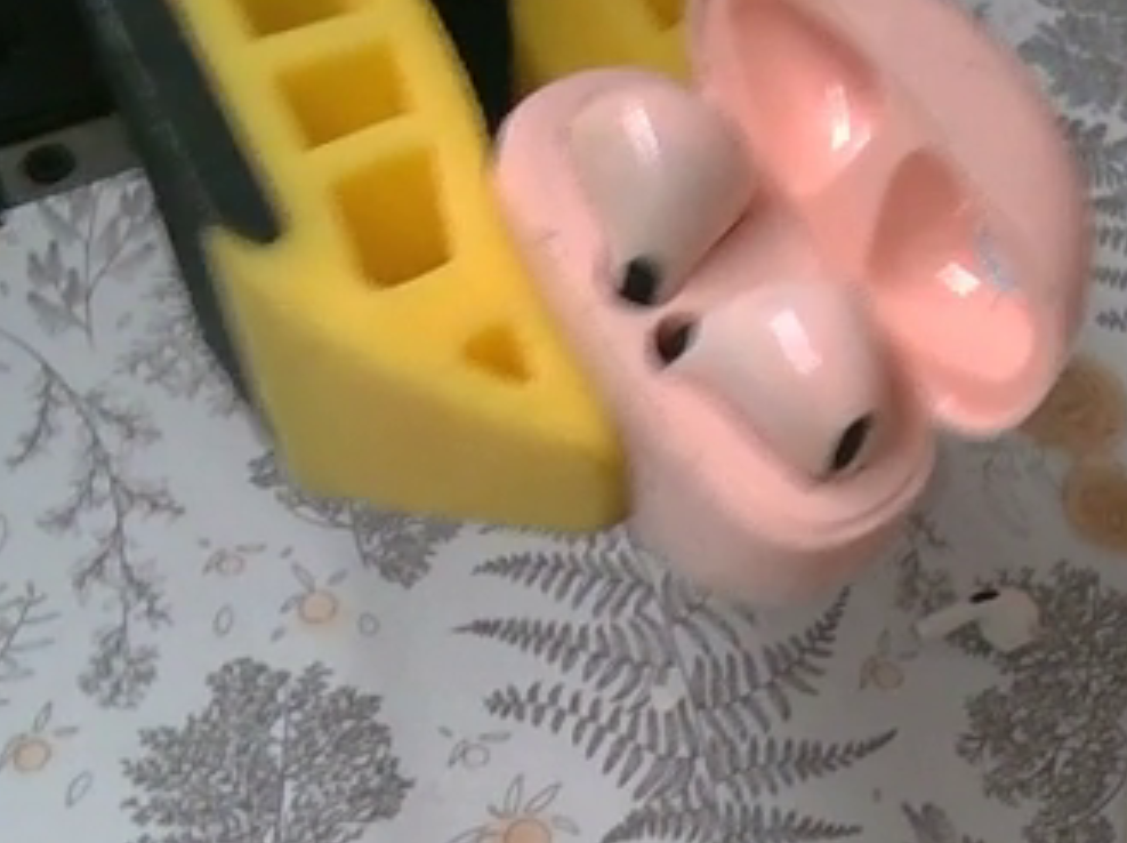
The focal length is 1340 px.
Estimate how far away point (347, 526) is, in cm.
34.8
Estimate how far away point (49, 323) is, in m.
0.373
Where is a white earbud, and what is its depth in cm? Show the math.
Pixel: (662, 166)
Edge pixels: (636, 86), (694, 266)
Size in pixels = √((694 − 636)² + (266 − 86)²) = 189 px
Physical size ≈ 1.4 cm
Distance = focal length × physical size / size in pixels = 1340 × 1.4 / 189 = 9.9 cm
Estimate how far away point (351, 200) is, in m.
0.113
